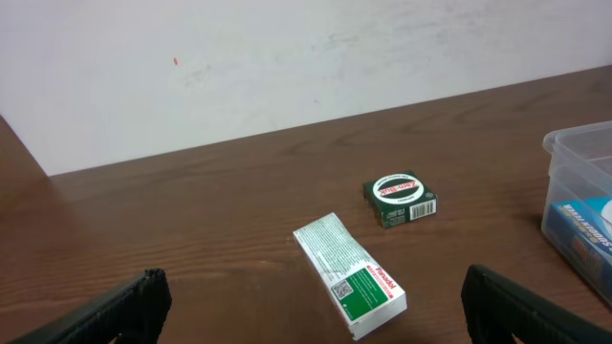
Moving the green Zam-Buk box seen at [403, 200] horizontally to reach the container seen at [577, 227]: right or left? Right
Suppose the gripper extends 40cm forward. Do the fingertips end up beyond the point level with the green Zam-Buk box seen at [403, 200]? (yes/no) Yes
